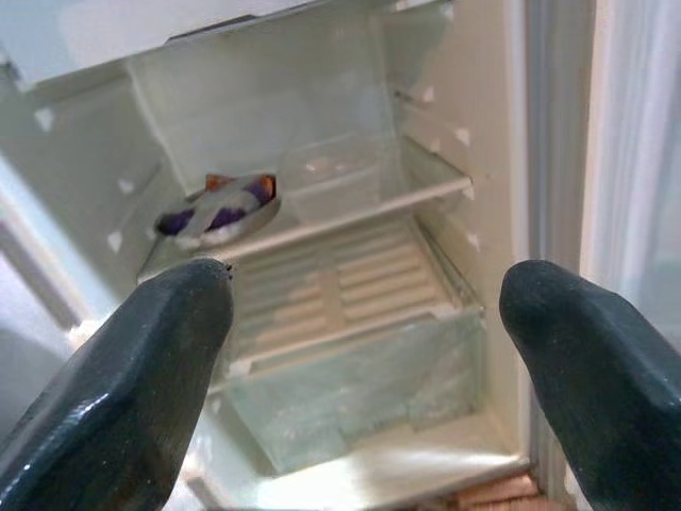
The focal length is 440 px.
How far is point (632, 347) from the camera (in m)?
0.063
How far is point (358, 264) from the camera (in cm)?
67.8
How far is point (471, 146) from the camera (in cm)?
45.3
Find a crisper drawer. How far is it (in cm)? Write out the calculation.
Pixel: (305, 404)
Endpoints: (246, 425), (477, 357)
Apparent size = √((477 - 246)² + (425 - 357)²) = 241 px
Real size ≈ 34.5 cm
Depth = focal length × real size / apparent size = 440 × 34.5 / 241 = 63.0 cm
